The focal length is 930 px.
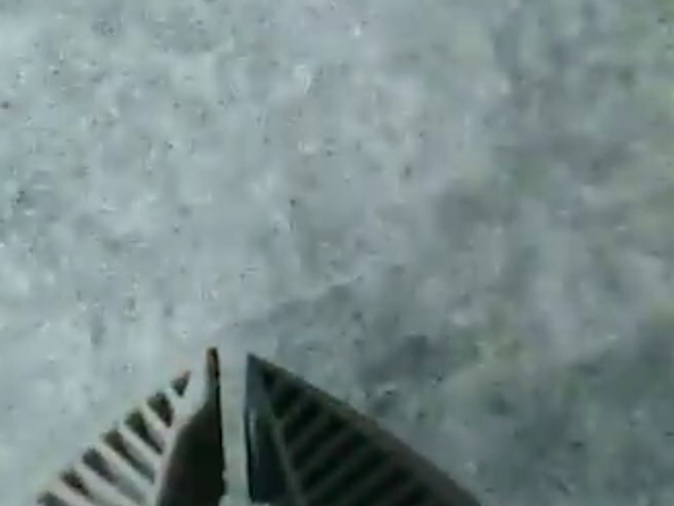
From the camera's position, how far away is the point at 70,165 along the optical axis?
5.54 inches

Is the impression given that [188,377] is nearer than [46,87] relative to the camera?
Yes

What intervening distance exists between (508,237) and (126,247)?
0.057 meters

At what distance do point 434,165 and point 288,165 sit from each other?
22 millimetres

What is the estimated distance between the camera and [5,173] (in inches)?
5.52

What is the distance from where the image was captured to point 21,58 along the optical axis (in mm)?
144

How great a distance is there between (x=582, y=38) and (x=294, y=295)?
0.059 m

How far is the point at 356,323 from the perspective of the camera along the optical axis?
0.137 meters

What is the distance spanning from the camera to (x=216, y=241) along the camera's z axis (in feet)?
0.455

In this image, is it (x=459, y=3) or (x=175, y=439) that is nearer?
(x=175, y=439)

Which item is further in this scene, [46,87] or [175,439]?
[46,87]

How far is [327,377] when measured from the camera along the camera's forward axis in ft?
0.446

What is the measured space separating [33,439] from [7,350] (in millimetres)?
13

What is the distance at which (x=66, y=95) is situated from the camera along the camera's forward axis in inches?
5.62

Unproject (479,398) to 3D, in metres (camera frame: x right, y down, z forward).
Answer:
(0.021, 0.021, 0.135)

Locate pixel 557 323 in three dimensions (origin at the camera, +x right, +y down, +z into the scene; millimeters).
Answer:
(32, 10, 137)

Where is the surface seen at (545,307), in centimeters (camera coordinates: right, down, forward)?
(3.0, 0.8, 13.8)

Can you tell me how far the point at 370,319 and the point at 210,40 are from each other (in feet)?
0.165

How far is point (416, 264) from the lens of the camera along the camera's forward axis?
0.455 feet

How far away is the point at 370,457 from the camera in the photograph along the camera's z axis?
4.16 inches

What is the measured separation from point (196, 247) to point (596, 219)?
0.060m
